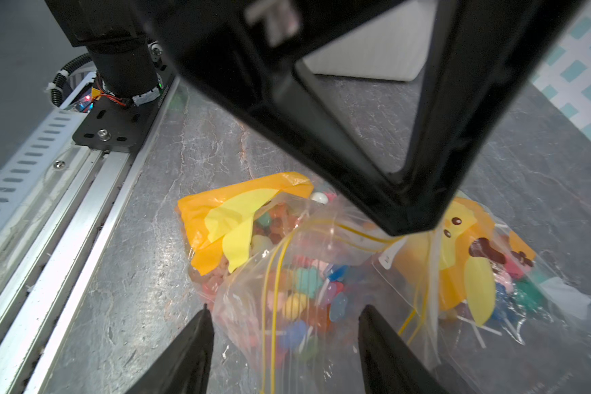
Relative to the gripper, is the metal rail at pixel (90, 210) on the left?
yes

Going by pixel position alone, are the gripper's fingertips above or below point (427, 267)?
below

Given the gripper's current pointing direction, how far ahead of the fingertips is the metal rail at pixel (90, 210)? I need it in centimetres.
12.9 cm

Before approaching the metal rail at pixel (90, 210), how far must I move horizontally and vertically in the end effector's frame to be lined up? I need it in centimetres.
left: 18.9 cm, down: 2.3 cm

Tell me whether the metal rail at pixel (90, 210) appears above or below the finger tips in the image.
above

